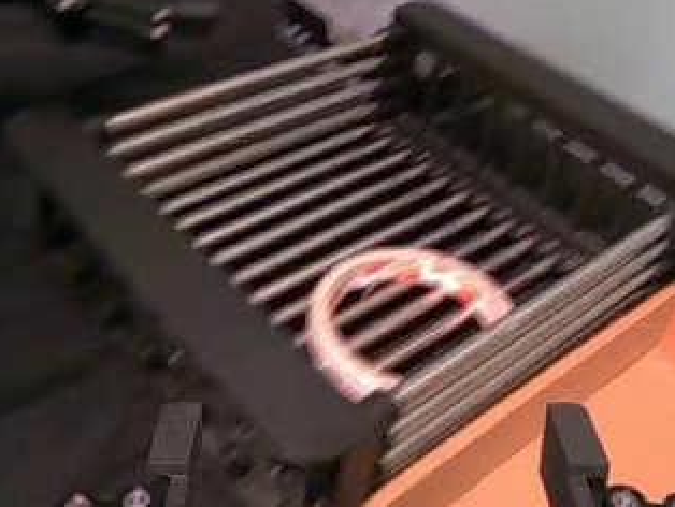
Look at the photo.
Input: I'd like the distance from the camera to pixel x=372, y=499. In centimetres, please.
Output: roughly 29.5 centimetres
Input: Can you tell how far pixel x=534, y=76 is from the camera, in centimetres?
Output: roughly 43.8 centimetres
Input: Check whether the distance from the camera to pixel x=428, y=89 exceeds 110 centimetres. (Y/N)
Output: N
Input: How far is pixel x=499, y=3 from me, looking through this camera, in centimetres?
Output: roughly 57.3 centimetres
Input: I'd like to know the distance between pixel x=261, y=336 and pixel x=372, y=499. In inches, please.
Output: roughly 2.7 inches
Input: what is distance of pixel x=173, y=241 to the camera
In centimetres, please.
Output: roughly 31.3 centimetres
